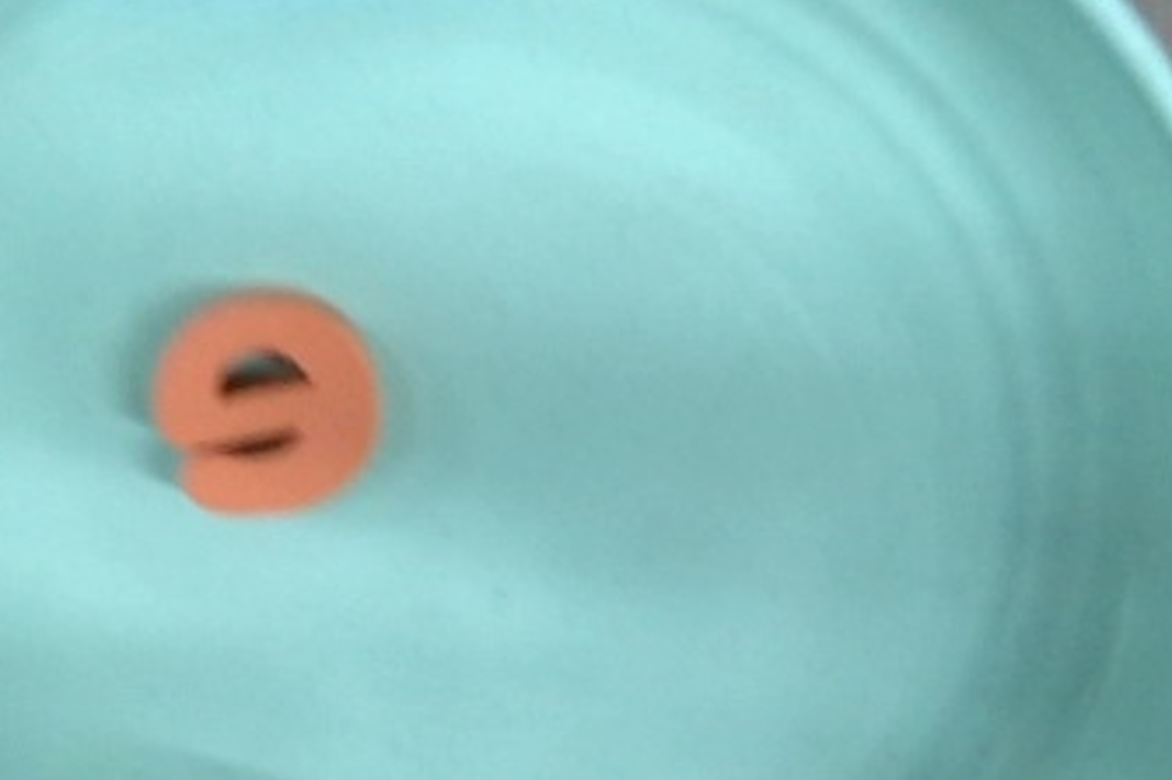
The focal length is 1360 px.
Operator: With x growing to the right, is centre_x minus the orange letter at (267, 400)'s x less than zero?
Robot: No.
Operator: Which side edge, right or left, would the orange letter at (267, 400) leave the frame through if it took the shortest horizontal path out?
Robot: Left.
